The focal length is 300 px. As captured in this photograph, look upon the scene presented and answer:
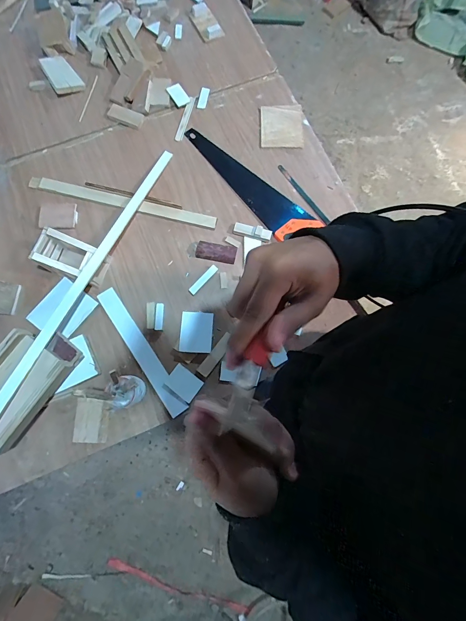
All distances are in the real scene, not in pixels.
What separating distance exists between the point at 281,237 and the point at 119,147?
512mm

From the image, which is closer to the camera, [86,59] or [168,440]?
[86,59]

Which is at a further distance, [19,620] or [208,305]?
[19,620]

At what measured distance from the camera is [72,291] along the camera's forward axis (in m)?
0.67

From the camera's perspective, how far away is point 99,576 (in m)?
1.28

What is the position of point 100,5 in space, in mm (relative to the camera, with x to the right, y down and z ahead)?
(-418, -963, 902)

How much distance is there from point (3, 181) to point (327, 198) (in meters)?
0.87

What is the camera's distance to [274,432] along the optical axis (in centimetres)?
24.2

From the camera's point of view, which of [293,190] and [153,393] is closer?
[153,393]

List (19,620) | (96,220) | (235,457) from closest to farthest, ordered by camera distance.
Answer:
(235,457)
(96,220)
(19,620)

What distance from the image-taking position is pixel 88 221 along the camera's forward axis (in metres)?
0.77

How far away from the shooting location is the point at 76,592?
125.2 centimetres

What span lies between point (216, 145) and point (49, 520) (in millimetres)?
1591

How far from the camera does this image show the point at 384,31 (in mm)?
1771

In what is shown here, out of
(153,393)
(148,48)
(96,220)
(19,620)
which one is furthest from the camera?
(19,620)

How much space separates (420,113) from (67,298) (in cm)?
209.3

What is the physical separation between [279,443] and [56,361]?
531 mm

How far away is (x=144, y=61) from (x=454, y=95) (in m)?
1.85

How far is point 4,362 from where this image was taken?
601 millimetres

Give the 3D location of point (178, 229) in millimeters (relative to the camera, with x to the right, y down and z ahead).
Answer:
(-143, -213, 775)

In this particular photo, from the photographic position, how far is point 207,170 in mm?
806

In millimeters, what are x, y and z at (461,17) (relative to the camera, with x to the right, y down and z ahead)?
(1410, -1810, 1820)

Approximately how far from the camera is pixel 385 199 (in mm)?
1635
